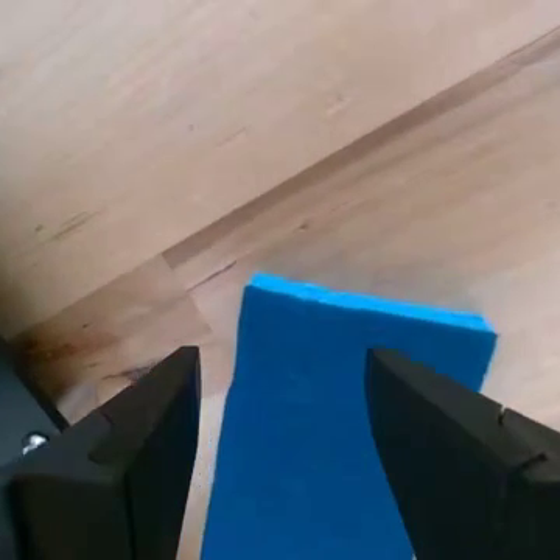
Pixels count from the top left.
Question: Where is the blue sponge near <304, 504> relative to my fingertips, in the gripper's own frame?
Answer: right 0.8 cm, down 5.1 cm, forward 1.5 cm

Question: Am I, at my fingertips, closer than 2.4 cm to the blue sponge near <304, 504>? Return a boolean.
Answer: false

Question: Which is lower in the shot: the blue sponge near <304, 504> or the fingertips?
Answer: the blue sponge near <304, 504>

